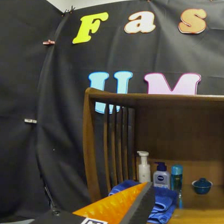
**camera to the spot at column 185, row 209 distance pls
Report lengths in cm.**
43.6 cm.

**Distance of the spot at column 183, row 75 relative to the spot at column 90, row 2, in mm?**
1435 mm.

